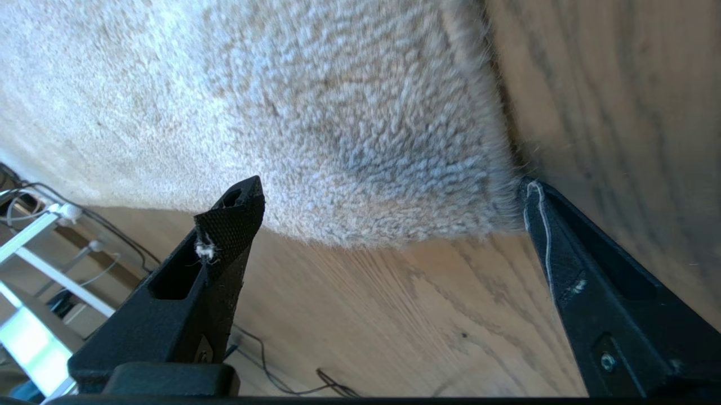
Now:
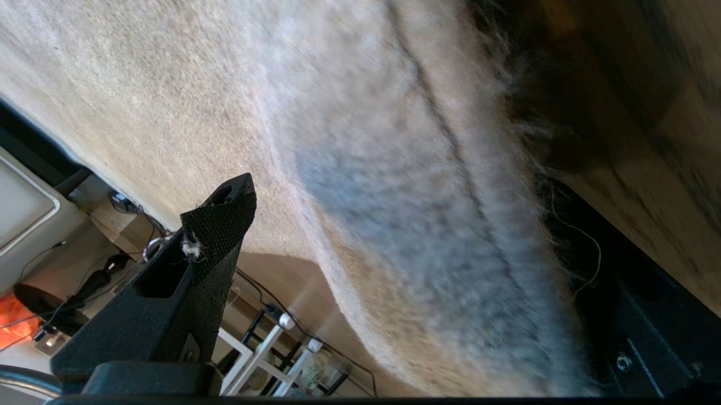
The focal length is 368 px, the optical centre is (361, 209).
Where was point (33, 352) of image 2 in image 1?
out of view
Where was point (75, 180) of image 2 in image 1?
out of view
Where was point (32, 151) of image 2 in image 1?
out of view
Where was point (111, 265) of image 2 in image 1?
out of view
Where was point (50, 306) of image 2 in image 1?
out of view
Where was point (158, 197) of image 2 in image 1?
[10, 137]
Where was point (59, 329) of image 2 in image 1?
out of view
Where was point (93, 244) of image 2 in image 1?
out of view
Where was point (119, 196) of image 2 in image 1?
out of view
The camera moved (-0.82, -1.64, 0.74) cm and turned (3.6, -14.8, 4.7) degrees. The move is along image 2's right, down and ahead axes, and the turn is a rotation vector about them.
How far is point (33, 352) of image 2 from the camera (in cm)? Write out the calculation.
Same point in image 1: out of view, so can't triangulate
Depth by eye: about 196.0 cm
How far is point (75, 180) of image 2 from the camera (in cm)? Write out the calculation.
Same point in image 1: out of view, so can't triangulate
Depth by eye: about 146.9 cm
